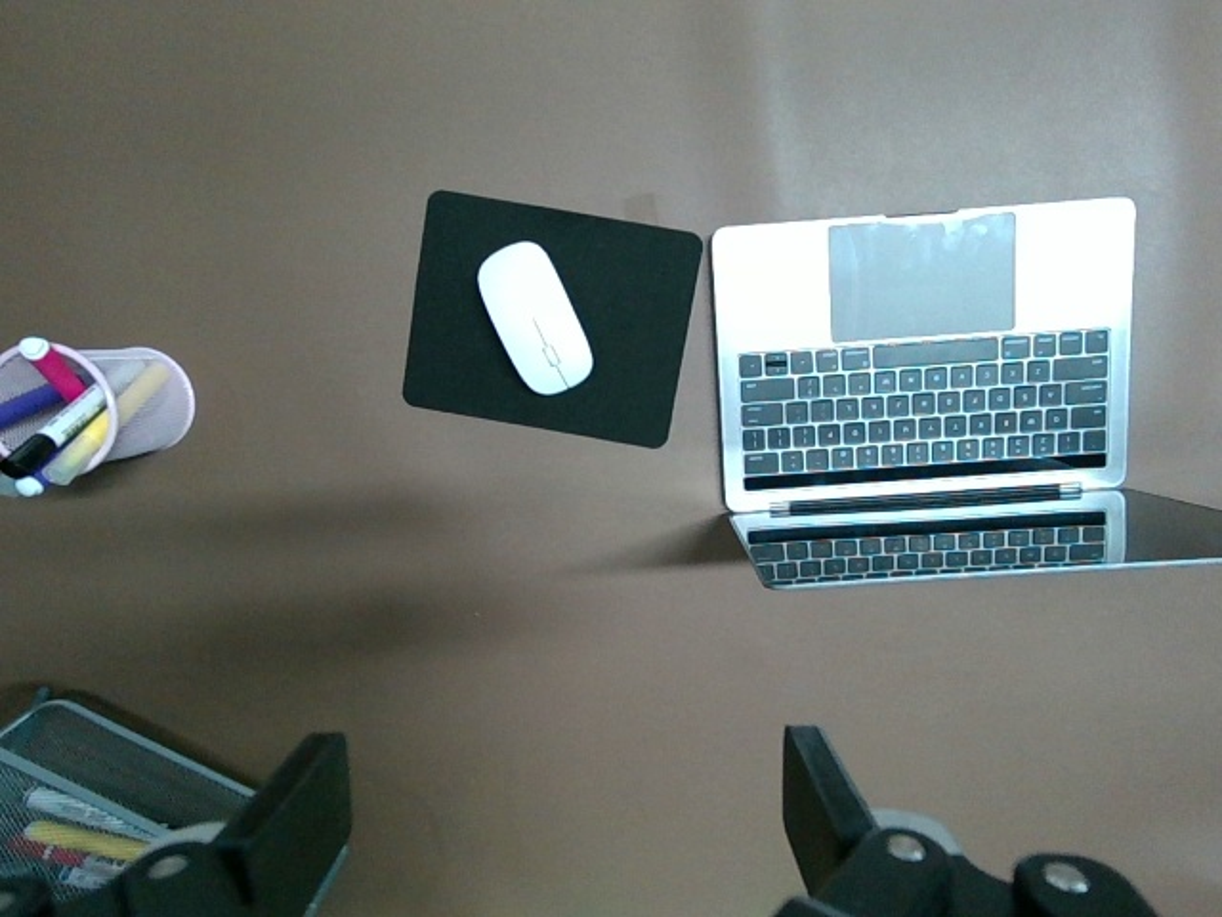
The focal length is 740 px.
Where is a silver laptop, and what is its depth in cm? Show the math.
Position in the image: (923, 371)
Edge pixels: (720, 408), (1128, 380)
Span in pixels = sqrt((1128 - 720)**2 + (408 - 380)**2) = 409 px
Real span ~ 30.3 cm
Distance = focal length * real span / span in pixels = 740 * 30.3 / 409 = 54.8 cm
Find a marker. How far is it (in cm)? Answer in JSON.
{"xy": [35, 348], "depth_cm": 46.8}
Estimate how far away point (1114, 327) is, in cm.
53.8
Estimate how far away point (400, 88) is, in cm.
53.3
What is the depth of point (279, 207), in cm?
54.8
